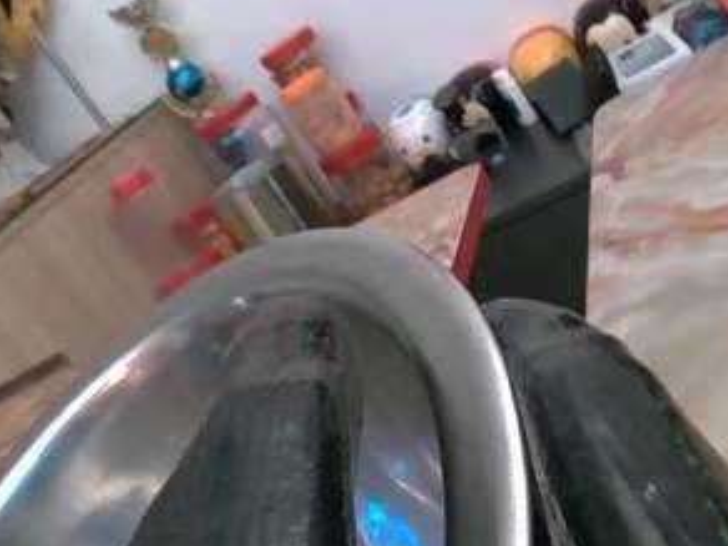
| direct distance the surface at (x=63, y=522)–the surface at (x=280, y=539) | 10.9 cm |
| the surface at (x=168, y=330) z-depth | 15.2 cm |
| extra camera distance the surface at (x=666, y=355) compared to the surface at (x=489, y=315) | 35.0 cm |
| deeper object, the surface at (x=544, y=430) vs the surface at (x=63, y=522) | the surface at (x=63, y=522) |
